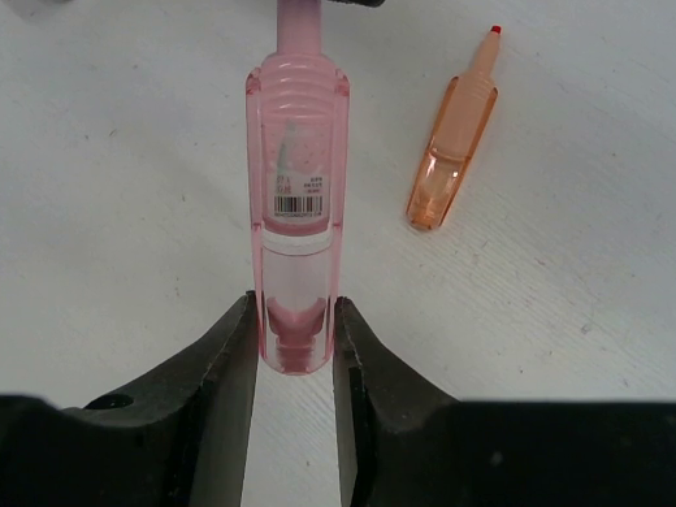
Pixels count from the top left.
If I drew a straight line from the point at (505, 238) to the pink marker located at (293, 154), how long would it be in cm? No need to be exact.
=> 18 cm
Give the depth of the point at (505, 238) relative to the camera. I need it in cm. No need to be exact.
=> 27 cm
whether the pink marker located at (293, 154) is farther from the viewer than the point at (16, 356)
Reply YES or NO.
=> NO
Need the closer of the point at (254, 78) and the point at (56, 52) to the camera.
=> the point at (254, 78)
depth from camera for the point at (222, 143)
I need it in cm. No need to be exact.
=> 31 cm
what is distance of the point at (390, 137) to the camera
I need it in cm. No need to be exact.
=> 29 cm
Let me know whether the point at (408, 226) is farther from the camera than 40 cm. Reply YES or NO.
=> NO
